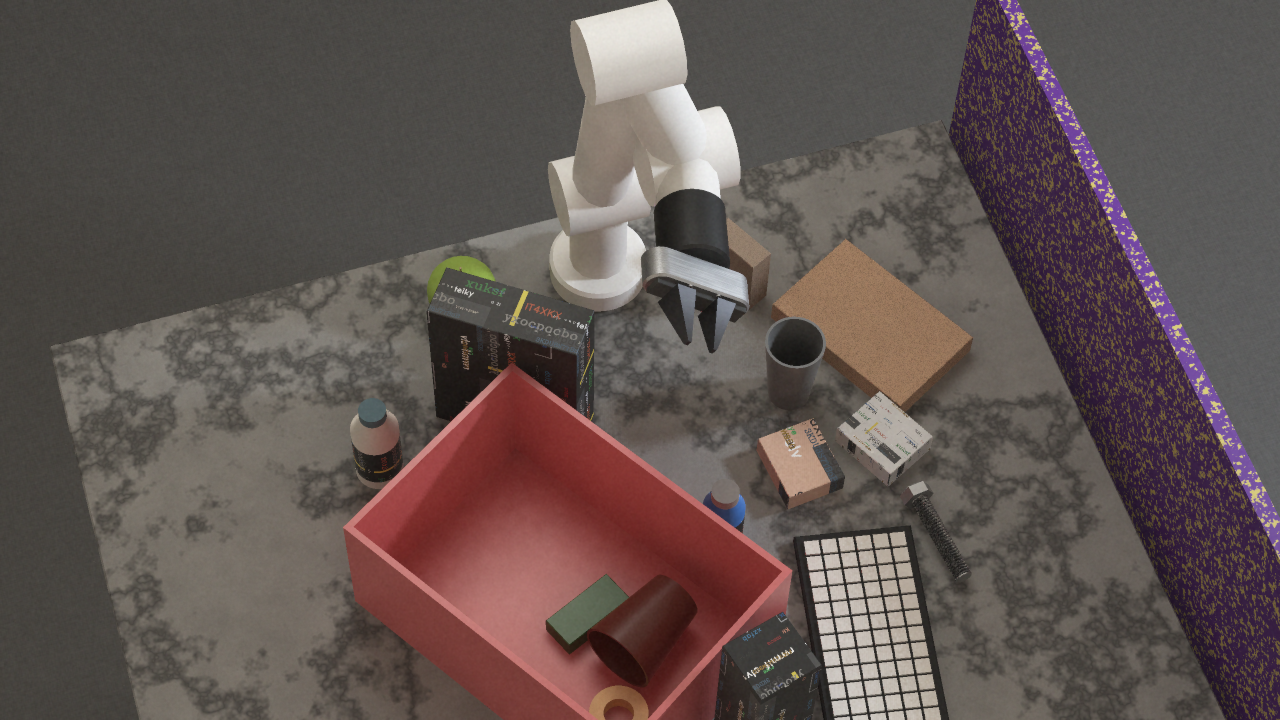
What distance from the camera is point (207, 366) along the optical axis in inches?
115.88

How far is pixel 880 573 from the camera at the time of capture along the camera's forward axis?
9.201ft

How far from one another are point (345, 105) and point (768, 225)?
3.870 feet

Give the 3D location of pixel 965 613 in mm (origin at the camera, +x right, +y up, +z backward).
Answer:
(352, -274, -2800)

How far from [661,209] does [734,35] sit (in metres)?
1.544

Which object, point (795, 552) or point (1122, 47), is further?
point (1122, 47)

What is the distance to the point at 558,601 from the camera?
9.169 feet

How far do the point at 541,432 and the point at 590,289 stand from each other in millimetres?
229

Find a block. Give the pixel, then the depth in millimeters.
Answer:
(584,613), 2761 millimeters

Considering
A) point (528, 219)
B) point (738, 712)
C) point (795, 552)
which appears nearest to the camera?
point (738, 712)

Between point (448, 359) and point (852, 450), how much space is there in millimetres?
464

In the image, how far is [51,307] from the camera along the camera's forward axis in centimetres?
383.6

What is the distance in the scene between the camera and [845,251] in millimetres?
3007

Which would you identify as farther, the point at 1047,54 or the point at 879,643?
the point at 1047,54

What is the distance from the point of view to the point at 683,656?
2764mm

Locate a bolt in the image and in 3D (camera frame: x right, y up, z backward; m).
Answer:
(935,528), at (0.322, -0.184, -2.828)

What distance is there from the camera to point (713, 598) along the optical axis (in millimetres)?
2800

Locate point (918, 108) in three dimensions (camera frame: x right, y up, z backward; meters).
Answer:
(0.436, 0.394, -4.061)

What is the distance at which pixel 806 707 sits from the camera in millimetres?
2619
